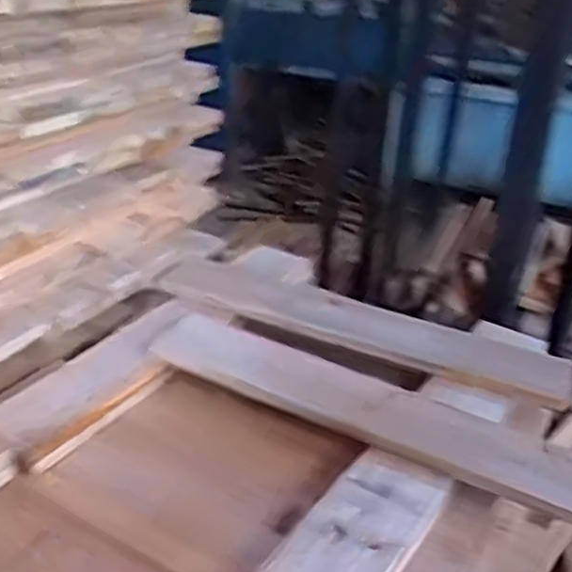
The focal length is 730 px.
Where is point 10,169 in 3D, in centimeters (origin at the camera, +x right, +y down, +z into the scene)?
(-28.9, -12.2, 77.9)

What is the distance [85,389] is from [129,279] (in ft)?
0.700

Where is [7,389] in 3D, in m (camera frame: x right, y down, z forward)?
(-0.322, 0.121, 0.850)

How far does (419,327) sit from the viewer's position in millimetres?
849

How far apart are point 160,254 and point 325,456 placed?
0.387 meters

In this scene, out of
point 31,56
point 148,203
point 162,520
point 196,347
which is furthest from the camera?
point 148,203

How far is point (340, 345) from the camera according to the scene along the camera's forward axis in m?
0.823

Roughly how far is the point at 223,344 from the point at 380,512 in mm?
267

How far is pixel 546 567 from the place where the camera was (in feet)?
4.064

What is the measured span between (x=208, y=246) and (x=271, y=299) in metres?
0.196

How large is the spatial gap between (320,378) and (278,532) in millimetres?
181

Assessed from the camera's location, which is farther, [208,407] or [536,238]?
[536,238]

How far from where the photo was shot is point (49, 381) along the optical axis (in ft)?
2.529

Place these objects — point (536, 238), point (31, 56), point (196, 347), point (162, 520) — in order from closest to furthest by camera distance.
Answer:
point (162, 520) → point (31, 56) → point (196, 347) → point (536, 238)

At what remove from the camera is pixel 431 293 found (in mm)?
1914

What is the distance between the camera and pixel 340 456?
710mm

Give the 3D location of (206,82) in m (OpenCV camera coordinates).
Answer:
(-0.104, -0.266, 0.962)

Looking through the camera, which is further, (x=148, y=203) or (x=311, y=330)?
(x=148, y=203)

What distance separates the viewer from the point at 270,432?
747 millimetres

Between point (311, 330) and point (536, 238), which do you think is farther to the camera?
point (536, 238)

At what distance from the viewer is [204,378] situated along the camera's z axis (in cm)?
77.8

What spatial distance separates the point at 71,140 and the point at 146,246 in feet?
0.608

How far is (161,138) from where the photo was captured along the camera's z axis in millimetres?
916
